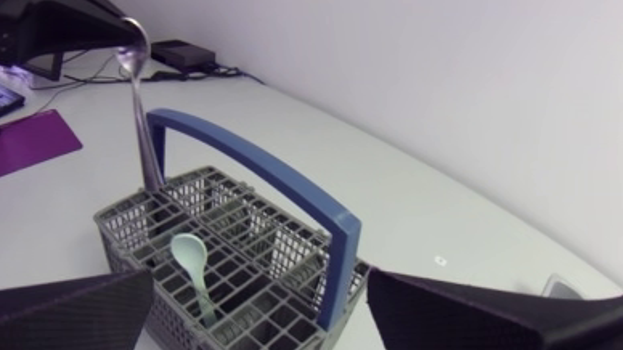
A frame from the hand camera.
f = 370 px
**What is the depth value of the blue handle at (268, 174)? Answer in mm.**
223 mm

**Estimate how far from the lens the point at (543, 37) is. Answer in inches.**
20.9 in

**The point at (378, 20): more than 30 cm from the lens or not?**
yes

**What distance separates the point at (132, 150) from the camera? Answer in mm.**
616 mm

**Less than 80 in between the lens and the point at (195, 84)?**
yes

